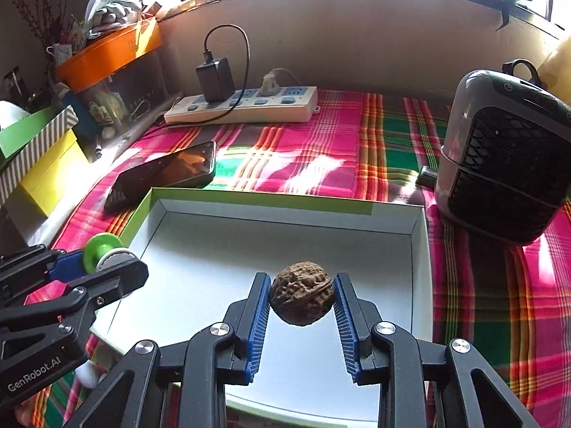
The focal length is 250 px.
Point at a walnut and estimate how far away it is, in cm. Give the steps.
Pixel: (302, 294)
Edges: (276, 314), (326, 274)
Size in the image = √((326 − 276)² + (314 − 274)²) = 64 px
Actual size ≈ 2.8 cm
Distance from the camera = focal length × actual size ÷ size in the image = 250 × 2.8 ÷ 64 = 10.9 cm
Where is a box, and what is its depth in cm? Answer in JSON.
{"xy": [203, 244], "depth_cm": 20.8}
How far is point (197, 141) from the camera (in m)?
0.335
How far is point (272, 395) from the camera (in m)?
0.129
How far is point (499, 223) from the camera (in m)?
0.155
